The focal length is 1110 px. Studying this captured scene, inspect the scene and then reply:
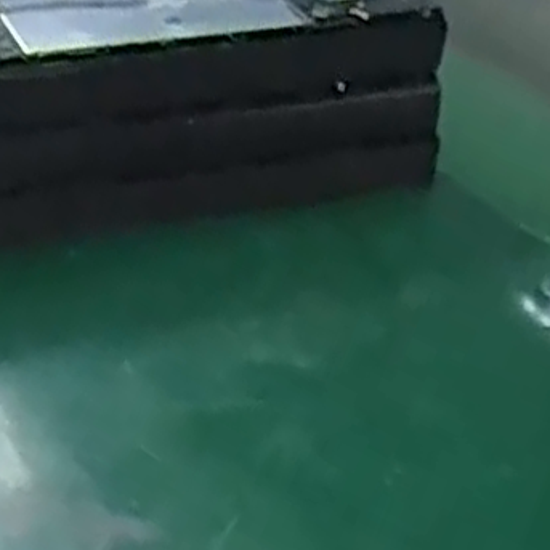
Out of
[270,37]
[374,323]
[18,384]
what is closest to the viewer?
[18,384]

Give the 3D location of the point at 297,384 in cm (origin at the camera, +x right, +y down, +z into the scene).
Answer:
(0.8, 4.1, 41.2)

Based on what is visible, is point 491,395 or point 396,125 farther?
point 396,125

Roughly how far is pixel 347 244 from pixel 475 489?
147mm

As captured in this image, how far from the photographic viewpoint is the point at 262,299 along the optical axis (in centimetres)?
45.9

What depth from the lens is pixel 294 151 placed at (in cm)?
51.7

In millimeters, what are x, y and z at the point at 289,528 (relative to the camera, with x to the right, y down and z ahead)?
(5, 81, 351)

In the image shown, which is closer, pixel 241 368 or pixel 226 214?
pixel 241 368

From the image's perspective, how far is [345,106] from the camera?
518 millimetres

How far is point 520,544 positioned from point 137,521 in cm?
12.3

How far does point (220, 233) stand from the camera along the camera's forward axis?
497 millimetres

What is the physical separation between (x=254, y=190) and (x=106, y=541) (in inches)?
8.71

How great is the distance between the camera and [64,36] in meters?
0.47

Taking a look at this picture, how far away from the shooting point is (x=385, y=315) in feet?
1.48

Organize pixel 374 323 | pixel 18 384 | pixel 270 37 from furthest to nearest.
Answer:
pixel 270 37, pixel 374 323, pixel 18 384

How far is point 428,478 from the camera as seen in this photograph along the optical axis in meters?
0.38

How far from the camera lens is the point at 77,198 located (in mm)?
466

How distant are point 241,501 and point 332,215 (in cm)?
18.9

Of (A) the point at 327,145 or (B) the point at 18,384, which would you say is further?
(A) the point at 327,145

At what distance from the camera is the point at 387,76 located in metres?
0.52

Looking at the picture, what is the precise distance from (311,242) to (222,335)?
7.5 centimetres

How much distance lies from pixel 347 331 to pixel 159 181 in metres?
0.11

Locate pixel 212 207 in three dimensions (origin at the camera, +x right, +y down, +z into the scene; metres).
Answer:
(-0.029, -0.031, 0.507)
